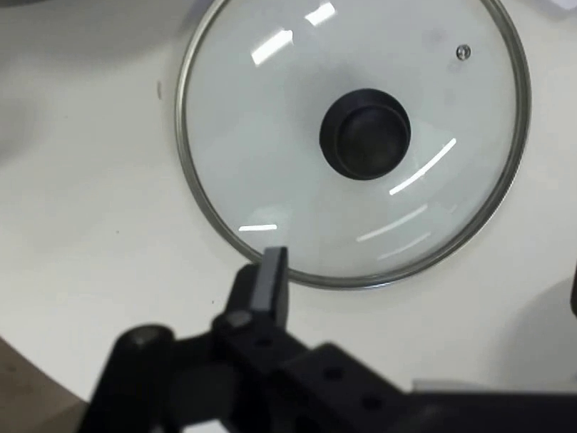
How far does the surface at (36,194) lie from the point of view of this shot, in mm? Roughly 383mm.
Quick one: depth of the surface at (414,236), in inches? I'd estimate 15.0in.
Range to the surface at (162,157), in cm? Around 37.3cm.
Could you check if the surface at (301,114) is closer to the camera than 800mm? yes
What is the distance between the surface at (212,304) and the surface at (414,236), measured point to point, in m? Straight line: 0.161m.
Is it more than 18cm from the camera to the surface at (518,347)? yes
